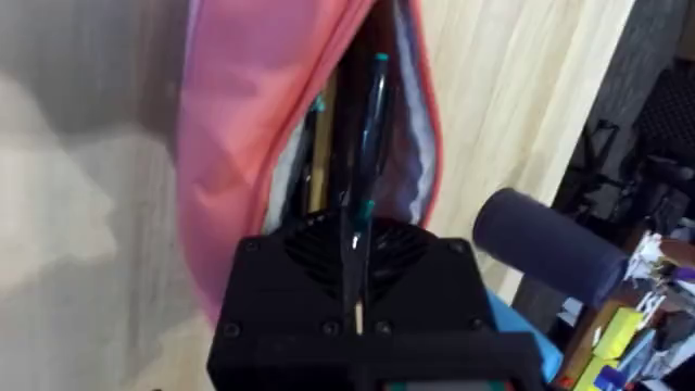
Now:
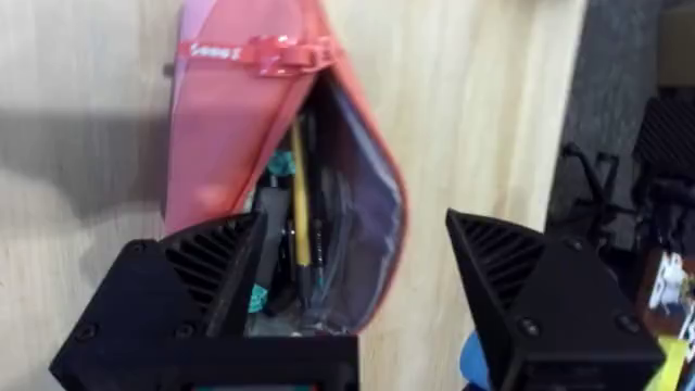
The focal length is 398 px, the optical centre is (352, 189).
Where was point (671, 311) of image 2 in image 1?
[639, 285]
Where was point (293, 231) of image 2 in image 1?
[310, 175]
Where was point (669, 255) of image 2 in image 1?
[651, 233]
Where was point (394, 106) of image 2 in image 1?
[435, 45]
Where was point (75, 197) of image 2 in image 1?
[58, 106]
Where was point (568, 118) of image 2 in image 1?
hidden
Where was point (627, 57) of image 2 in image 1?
[652, 22]
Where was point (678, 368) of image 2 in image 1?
[629, 335]
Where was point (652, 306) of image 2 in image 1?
[625, 278]
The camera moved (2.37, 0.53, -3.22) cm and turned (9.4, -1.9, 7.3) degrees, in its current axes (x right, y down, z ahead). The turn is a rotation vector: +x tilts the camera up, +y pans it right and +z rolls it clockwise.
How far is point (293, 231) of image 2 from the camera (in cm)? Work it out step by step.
Same point in image 1: (310, 175)
Lens distortion: small
With the camera's turn undone = (310, 175) rotated by (-9.4, 1.9, -7.3) degrees = (326, 245)
Shift in x = 326 − 293 = 33 px
Pixels from centre = 326 − 352 = -26 px
Depth = (focal length × move right − pixels from centre × move ahead) / shift = (398 × 2.37 − (-26) × (-3.22)) / 33 = (943.26 − 83.72) / 33 = 859.54 / 33 = 26.0 cm
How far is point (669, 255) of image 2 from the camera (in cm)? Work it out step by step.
Same point in image 1: (651, 233)
Lens distortion: small
With the camera's turn undone = (651, 233) rotated by (-9.4, 1.9, -7.3) degrees = (688, 261)
Shift in x = 688 − 669 = 19 px
Pixels from centre = 688 − 352 = 336 px
Depth = (focal length × move right − pixels from centre × move ahead) / shift = (398 × 2.37 − 336 × (-3.22)) / 19 = (943.26 − (-1081.92)) / 19 = 2025.18 / 19 = 106.6 cm
